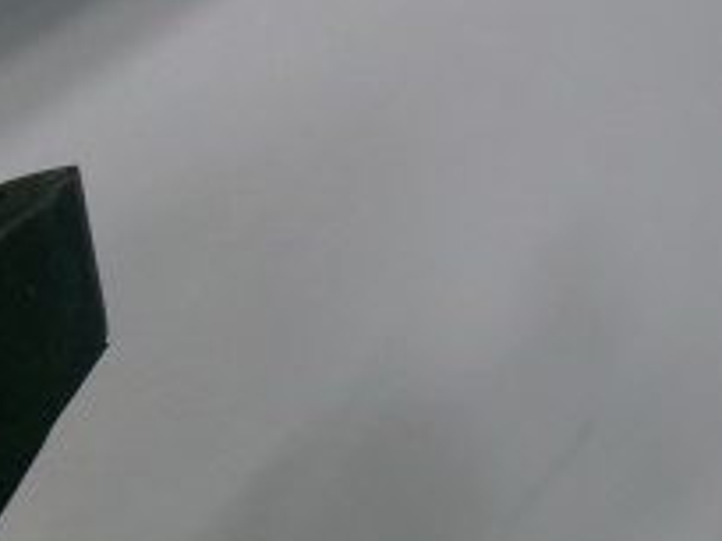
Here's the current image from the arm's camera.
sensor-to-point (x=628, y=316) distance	15.5 centimeters
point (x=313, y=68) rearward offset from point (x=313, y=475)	5.1 centimeters
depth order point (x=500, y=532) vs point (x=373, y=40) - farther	point (x=373, y=40)
